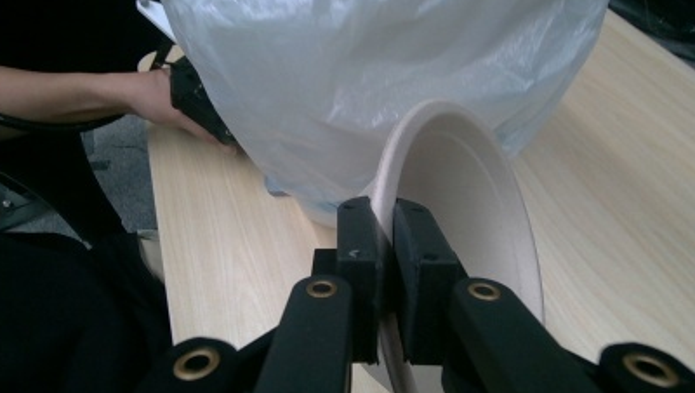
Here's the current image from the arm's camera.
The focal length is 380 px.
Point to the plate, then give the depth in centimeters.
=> (469, 192), 20 centimeters
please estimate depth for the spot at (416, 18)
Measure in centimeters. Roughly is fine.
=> Roughly 15 centimeters
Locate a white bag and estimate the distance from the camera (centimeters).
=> (383, 70), 17 centimeters
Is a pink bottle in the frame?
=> Nope
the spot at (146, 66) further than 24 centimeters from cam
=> Yep
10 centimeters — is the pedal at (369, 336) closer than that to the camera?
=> Not found
